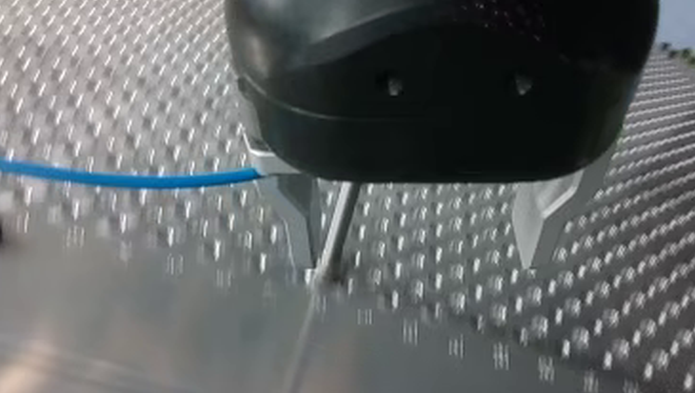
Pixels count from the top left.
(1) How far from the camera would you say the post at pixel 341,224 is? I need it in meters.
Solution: About 0.24 m
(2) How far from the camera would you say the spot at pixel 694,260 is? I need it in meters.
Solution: About 0.34 m
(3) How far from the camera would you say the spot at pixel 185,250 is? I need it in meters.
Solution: About 0.24 m
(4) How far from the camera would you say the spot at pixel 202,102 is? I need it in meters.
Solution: About 0.35 m
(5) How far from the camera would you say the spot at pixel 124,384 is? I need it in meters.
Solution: About 0.19 m
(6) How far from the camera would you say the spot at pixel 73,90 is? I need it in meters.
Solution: About 0.32 m
